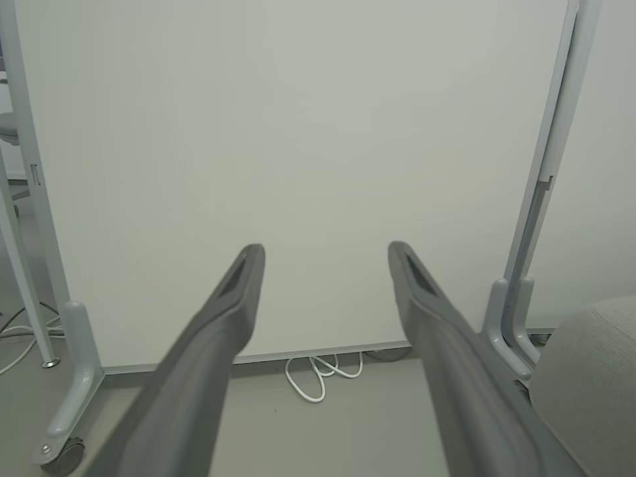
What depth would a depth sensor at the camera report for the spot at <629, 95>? 651 mm
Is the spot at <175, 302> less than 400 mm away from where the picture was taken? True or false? false
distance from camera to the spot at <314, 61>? 558 mm
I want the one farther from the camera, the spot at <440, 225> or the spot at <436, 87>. the spot at <440, 225>
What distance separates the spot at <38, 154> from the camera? 552 mm
